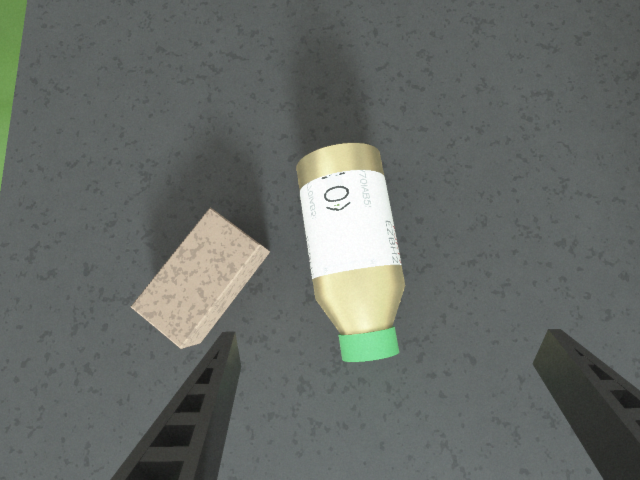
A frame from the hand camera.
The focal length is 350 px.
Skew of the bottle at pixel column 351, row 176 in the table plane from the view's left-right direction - 82 degrees
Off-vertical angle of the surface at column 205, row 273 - 90 degrees
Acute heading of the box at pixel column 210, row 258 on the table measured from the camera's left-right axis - 53 degrees
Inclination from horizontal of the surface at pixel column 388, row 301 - 45 degrees
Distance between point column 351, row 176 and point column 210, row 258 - 8.8 centimetres
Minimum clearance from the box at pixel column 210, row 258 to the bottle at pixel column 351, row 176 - 2.5 centimetres
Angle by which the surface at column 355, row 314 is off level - 32 degrees
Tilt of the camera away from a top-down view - 11 degrees
